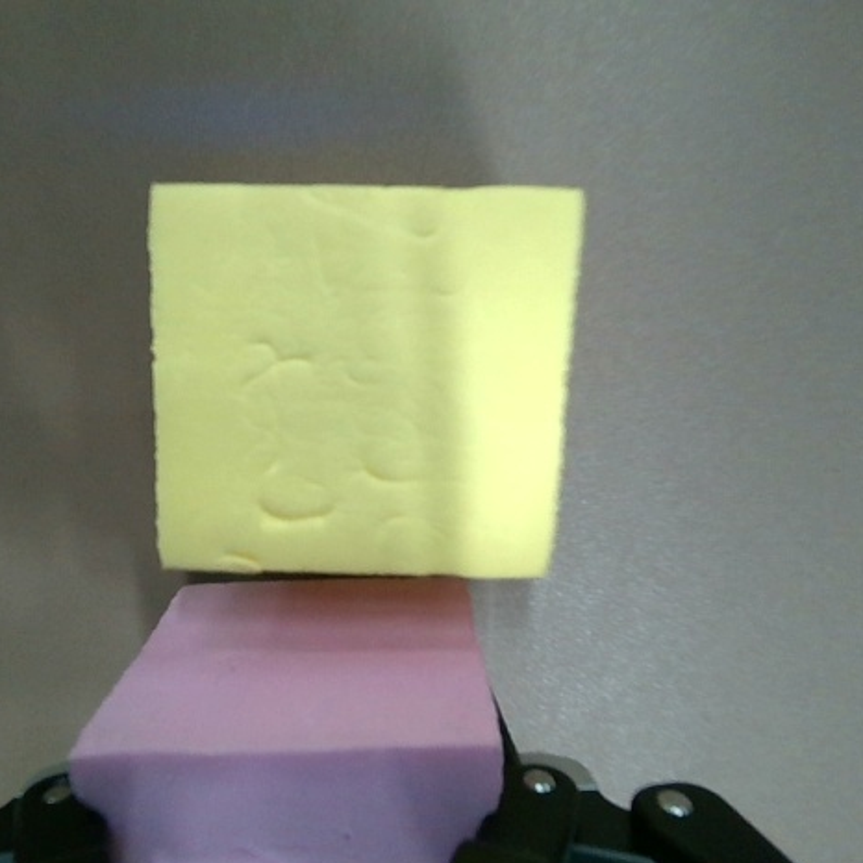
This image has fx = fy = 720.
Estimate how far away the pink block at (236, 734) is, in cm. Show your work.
Real span ≈ 6.0 cm
Opposite edges: (82, 734), (500, 734)
Span in the image = 500 - 82 = 418 px
Distance = focal length * real span / span in the image = 720 * 6.0 / 418 = 10.3 cm
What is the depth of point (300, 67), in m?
0.154
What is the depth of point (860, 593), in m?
0.166
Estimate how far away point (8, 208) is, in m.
0.163
